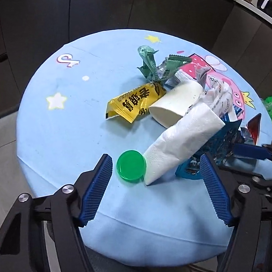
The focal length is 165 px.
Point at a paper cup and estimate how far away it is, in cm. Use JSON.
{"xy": [177, 103], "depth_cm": 23.7}
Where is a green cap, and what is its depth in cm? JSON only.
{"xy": [131, 165], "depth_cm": 20.0}
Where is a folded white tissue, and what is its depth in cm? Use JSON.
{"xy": [183, 138], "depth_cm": 17.0}
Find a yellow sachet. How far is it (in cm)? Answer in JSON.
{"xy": [135, 103], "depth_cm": 24.6}
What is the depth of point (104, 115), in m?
0.244
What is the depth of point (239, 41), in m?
1.300
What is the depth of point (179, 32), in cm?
111.8
